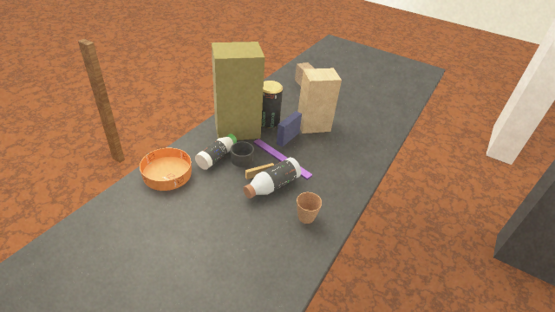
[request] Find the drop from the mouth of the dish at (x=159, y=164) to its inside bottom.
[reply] 2.7 centimetres.
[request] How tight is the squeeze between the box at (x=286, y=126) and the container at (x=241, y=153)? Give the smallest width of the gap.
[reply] 8.5 centimetres.
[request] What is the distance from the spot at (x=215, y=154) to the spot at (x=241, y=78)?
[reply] 19.6 centimetres.
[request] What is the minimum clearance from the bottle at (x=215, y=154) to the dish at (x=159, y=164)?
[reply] 1.3 centimetres.
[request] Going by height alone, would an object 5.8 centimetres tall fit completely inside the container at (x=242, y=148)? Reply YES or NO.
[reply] NO.
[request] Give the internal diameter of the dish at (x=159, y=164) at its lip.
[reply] 11.5 centimetres.
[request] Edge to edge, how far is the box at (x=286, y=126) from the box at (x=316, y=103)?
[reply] 0.7 centimetres.
